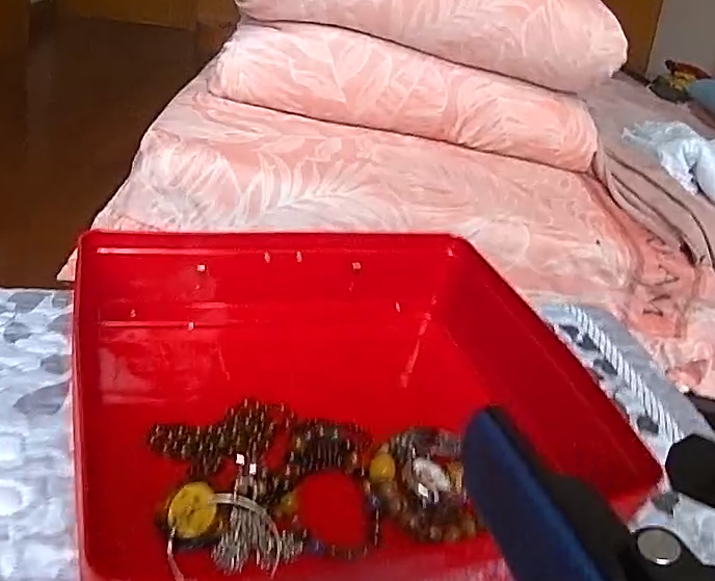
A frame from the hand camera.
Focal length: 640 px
* **depth to pixel [279, 114] (centimeters):** 93.0
* **pixel [402, 129] distance to camera (centimeters):** 95.6
* **depth margin pixel [175, 80] over pixel [96, 380] (centimeters):** 226.7
* **direct distance pixel [167, 460]–pixel [402, 129] (centimeters):** 75.8
* **pixel [96, 380] → pixel [561, 468] length (centimeters):** 25.7
* **pixel [253, 249]–pixel [279, 114] distance (centimeters):** 60.3
